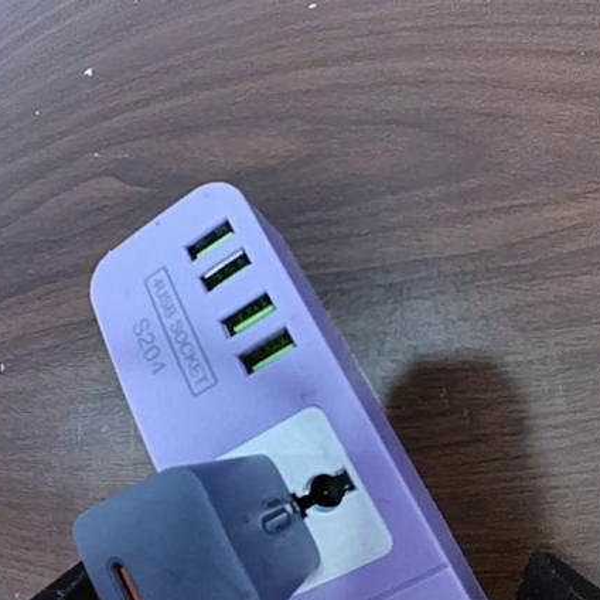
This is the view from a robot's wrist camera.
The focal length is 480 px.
- Would the centre of the photo get closer to the grey plug @ column 197, row 573 if the grey plug @ column 197, row 573 were nudged slightly rightward?
= yes
- With view-space z negative in front of the camera, would the purple power strip @ column 276, row 368 or the grey plug @ column 197, row 573 have a z of greater magnitude? Answer the grey plug @ column 197, row 573 or the purple power strip @ column 276, row 368.
= the purple power strip
